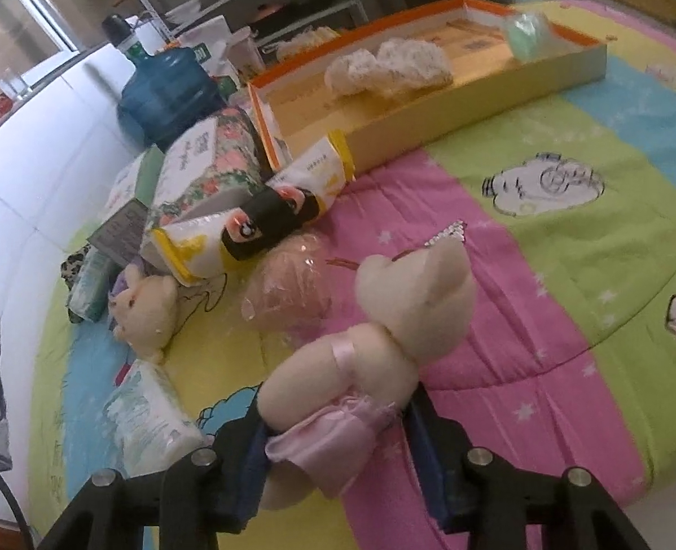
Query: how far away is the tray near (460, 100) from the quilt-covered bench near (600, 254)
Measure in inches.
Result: ~5.2 in
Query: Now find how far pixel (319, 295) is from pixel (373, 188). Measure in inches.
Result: roughly 3.6 in
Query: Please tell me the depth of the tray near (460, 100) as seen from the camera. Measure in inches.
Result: It's 7.9 in away.
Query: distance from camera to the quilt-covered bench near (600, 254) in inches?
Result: The camera is 5.4 in from the quilt-covered bench near (600, 254).
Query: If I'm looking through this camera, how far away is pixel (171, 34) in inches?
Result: Depth: 53.3 in.
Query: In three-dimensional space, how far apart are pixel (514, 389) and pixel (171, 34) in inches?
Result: Just about 80.9 in.
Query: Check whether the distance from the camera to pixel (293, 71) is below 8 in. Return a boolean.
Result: false
